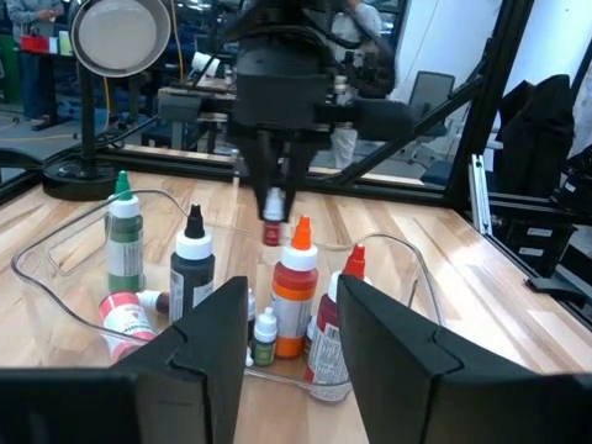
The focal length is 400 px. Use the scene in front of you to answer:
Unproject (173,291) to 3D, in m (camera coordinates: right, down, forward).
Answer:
(-0.098, 0.055, 0.309)

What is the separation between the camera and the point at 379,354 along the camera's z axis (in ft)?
0.260

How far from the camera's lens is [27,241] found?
0.443m

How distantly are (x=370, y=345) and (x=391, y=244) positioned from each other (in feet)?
1.767

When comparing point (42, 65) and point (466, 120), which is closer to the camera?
point (466, 120)

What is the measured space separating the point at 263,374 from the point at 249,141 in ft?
0.596

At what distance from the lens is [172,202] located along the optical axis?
2.035ft

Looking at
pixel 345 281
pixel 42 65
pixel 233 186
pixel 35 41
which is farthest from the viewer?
pixel 42 65

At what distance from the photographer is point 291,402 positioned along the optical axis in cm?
29.7

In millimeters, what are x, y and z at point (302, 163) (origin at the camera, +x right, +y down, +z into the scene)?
(4, -45, 313)

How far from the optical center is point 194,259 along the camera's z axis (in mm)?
295

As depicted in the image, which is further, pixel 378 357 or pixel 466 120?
pixel 466 120

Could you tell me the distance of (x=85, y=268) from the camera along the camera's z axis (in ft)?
1.352

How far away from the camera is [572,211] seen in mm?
840

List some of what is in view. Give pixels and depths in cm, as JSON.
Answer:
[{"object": "dark bottle", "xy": [193, 262], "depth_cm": 29.5}, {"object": "green bottle", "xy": [122, 231], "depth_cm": 35.2}]

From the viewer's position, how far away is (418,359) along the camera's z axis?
6.5 centimetres

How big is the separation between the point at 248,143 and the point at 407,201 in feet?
1.874

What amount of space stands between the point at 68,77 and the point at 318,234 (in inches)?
174.96
